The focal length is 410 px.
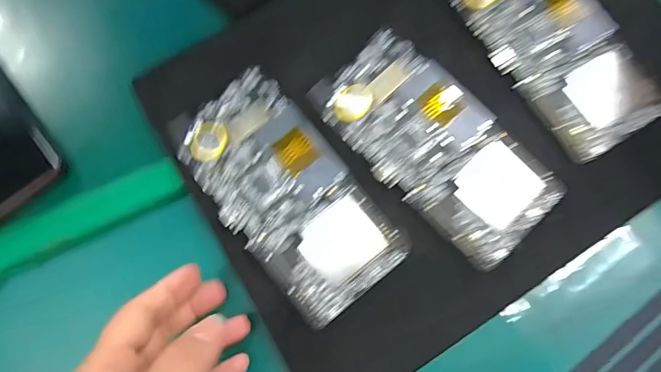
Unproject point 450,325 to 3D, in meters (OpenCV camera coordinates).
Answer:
(0.071, 0.082, 0.242)

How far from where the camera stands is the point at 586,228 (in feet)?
0.847

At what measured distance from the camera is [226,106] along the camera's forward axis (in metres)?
0.263

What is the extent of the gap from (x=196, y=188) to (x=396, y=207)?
4.92 inches

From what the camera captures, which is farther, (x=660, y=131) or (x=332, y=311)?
(x=660, y=131)

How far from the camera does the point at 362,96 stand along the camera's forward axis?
26.0cm

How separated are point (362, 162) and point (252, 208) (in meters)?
0.074

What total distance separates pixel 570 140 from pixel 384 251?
0.141m

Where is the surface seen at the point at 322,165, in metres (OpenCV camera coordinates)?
(-0.005, -0.013, 0.255)

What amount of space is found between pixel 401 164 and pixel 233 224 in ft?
0.359

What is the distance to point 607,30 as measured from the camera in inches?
10.61

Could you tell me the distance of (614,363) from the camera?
0.771ft

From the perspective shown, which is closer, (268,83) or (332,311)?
(332,311)

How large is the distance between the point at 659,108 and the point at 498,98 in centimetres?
9.8

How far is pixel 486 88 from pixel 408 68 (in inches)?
2.23

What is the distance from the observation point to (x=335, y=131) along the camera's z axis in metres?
0.263

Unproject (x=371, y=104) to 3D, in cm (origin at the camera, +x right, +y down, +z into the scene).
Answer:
(2.6, -5.2, 26.0)

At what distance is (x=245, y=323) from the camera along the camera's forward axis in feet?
0.802

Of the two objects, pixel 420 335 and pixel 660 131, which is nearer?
pixel 420 335

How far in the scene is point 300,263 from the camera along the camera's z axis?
0.809 ft

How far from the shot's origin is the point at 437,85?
26.1 cm
